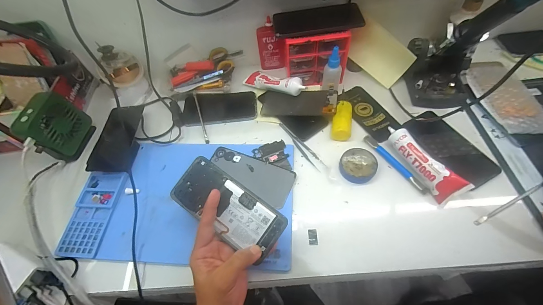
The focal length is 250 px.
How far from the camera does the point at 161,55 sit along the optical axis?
0.57 metres

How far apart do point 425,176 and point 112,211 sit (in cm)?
52.7

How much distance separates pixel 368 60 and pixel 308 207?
365 mm

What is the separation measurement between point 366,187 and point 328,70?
245 mm

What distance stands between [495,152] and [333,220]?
0.32 meters

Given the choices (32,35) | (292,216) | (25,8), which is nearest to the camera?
(292,216)

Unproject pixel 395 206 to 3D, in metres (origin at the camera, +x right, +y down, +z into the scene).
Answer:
(0.205, 0.089, 0.407)

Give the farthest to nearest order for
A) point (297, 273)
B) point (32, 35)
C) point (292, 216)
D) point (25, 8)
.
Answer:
point (25, 8), point (32, 35), point (292, 216), point (297, 273)

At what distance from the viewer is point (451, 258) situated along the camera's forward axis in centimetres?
36.0

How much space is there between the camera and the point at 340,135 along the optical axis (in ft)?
1.50

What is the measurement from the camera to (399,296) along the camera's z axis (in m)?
0.97

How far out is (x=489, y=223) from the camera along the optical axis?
1.238 feet

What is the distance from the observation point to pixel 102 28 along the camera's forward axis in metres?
0.50

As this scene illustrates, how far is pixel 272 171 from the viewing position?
446mm

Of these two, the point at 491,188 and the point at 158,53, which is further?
the point at 158,53

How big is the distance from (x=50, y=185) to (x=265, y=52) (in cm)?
50.6

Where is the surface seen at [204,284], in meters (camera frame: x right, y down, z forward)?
(-0.082, 0.160, 0.300)

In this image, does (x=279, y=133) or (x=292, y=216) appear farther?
(x=279, y=133)

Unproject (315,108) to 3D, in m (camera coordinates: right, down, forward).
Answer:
(0.089, -0.091, 0.506)

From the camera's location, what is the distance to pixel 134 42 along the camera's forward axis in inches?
21.38

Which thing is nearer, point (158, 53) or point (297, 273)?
point (297, 273)

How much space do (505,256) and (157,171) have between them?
56.7cm

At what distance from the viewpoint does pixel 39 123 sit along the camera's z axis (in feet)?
1.43
